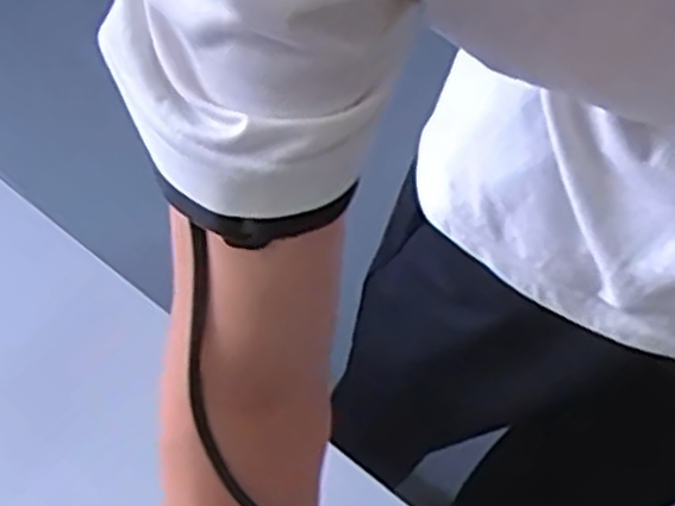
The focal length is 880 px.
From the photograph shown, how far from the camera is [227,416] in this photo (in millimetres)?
322

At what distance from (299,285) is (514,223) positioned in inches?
10.28

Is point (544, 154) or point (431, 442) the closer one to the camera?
point (544, 154)

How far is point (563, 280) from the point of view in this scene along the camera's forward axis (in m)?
0.552

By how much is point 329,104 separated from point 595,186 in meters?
0.256

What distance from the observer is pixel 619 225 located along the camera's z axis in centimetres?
48.9

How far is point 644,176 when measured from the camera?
1.501 ft

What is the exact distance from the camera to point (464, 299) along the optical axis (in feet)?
1.953

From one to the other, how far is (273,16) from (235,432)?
161 mm

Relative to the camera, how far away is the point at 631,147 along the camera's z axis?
45.3cm

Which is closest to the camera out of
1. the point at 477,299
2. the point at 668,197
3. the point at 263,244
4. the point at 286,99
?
the point at 286,99

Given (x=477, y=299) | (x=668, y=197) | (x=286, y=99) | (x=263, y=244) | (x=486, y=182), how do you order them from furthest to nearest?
(x=477, y=299) > (x=486, y=182) > (x=668, y=197) > (x=263, y=244) > (x=286, y=99)

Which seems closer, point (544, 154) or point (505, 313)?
point (544, 154)

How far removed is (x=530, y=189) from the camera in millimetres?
515

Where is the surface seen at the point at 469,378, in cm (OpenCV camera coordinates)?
(10.0, 9.9, 70.4)

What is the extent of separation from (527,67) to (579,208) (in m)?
0.180

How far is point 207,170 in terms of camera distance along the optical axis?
26.6 cm

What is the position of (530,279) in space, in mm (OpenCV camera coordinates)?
(115, 17, 564)

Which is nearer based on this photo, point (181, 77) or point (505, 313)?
point (181, 77)

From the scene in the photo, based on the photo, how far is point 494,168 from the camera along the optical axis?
0.519m

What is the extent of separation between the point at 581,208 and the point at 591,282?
0.073 meters

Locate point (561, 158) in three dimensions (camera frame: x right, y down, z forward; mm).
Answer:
(112, -47, 478)

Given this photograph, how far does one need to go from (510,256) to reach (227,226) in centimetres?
31.0
